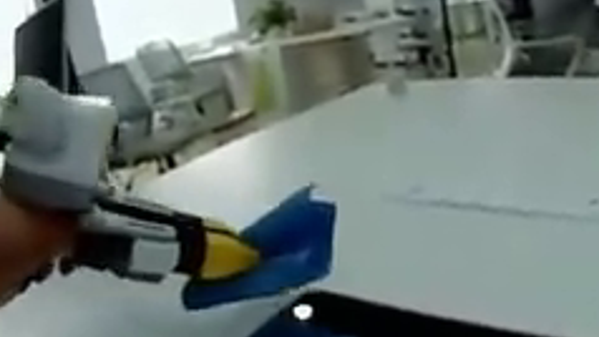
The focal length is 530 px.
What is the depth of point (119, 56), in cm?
447.6
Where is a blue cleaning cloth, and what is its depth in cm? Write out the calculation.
Position in the image: (295, 235)
Edge pixels: (213, 306), (336, 214)
Span in pixels = √((336 - 213)² + (306 - 214)²) = 154 px
True span ≈ 11.0 cm
Distance = focal length × true span / span in pixels = 530 × 11.0 / 154 = 37.9 cm
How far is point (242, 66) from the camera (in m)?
4.290
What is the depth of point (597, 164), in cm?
55.9
